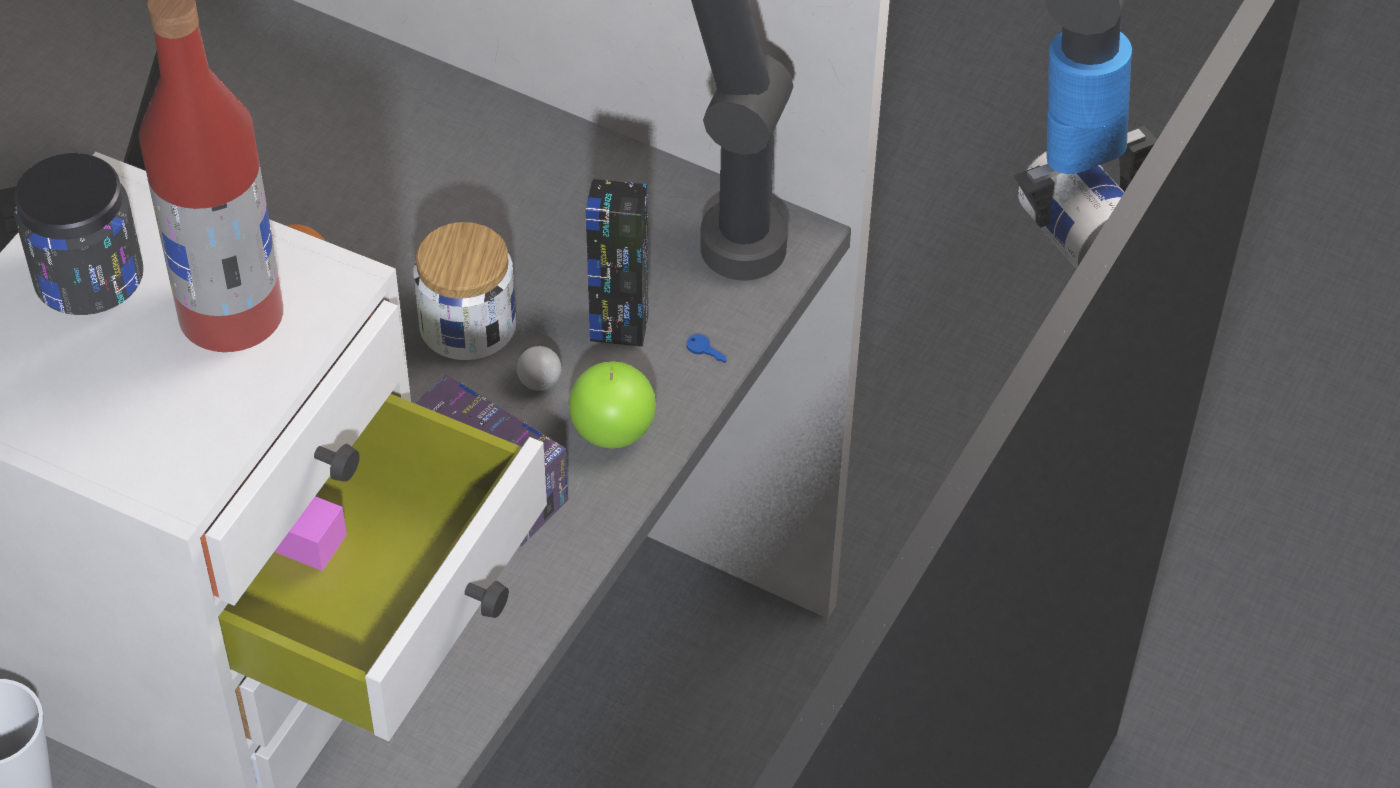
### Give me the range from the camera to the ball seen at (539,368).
236cm

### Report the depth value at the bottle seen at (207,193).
178cm

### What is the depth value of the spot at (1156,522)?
254cm

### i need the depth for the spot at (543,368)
236cm

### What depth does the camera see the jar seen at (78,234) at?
186cm

